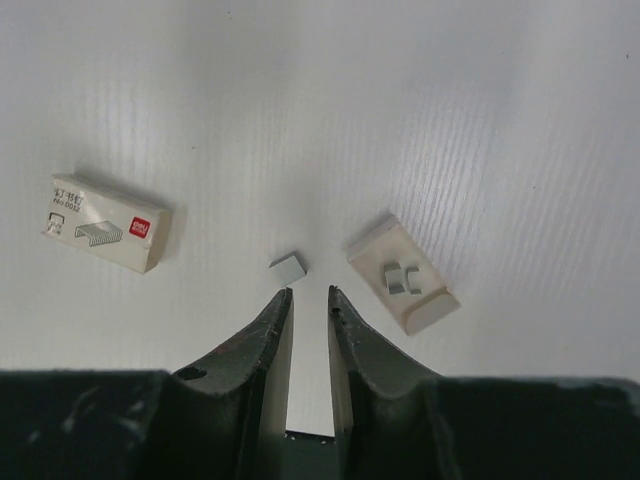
**Question:** The surface at (41, 290) is how far from the camera?
A. 12.4 centimetres B. 21.5 centimetres
**Answer:** B

**Question:** Compare the depth of the surface at (50, 313) and the surface at (53, 128). Which is farther?
A. the surface at (50, 313) B. the surface at (53, 128)
**Answer:** A

**Question:** What's the distance from my viewpoint to the surface at (237, 136)?
A. 18.4 centimetres B. 8.1 centimetres C. 5.4 centimetres D. 12.3 centimetres
**Answer:** A

